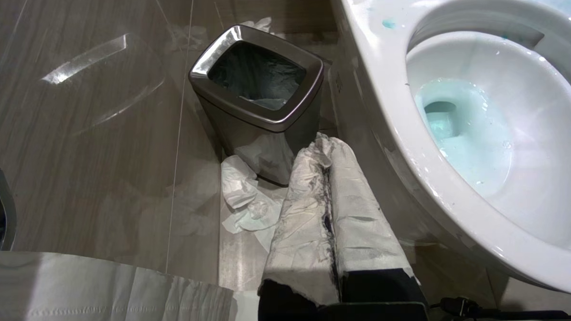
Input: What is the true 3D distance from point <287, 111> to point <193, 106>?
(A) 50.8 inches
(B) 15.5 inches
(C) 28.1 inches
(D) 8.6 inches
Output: (D) 8.6 inches
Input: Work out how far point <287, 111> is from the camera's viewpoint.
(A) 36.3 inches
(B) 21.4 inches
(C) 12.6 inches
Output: (B) 21.4 inches
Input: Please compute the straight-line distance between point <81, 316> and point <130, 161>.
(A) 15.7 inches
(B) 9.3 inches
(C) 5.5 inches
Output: (B) 9.3 inches
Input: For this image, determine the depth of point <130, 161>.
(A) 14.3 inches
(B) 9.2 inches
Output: (A) 14.3 inches
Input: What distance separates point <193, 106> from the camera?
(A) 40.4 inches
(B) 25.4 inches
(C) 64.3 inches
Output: (B) 25.4 inches
